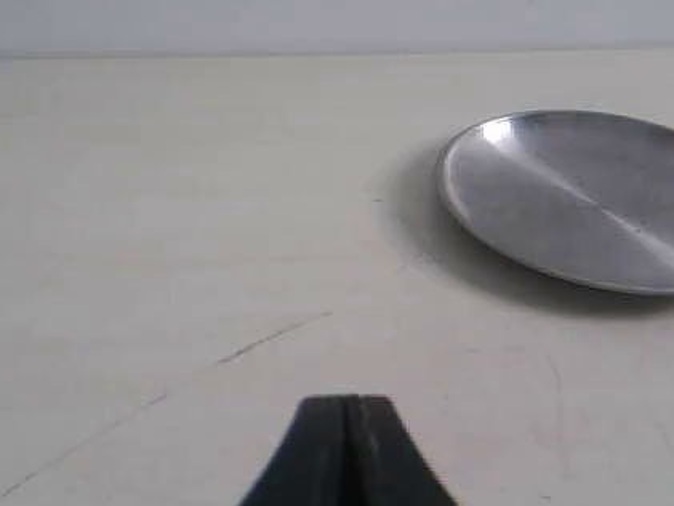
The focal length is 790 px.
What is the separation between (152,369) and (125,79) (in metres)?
0.332

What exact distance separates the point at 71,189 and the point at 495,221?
26.2cm

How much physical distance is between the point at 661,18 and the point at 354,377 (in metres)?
0.497

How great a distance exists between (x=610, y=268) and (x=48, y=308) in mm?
301

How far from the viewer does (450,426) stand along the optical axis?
1.133 feet

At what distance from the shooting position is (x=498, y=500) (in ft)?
1.036

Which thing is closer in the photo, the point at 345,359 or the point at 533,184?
the point at 345,359

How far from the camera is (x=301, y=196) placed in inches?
19.40

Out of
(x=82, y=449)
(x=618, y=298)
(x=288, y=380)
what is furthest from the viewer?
(x=618, y=298)

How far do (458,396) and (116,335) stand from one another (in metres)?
0.168

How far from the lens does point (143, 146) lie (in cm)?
54.2

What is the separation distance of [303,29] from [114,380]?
1.291ft

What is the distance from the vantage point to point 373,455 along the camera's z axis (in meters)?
0.096

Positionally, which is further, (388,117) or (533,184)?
(388,117)

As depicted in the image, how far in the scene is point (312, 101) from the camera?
0.602 meters

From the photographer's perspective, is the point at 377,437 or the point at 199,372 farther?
the point at 199,372

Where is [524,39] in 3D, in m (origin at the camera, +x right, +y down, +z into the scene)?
(0.164, -0.187, 0.688)

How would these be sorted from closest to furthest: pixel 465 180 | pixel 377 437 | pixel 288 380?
pixel 377 437
pixel 288 380
pixel 465 180

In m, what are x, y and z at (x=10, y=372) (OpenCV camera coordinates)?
(-0.150, 0.055, 0.367)

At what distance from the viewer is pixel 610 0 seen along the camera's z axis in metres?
0.673

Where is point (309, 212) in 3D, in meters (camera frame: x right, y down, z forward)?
(-0.017, -0.025, 0.480)

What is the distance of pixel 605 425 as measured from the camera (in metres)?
0.348

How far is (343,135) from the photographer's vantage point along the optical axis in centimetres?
56.0
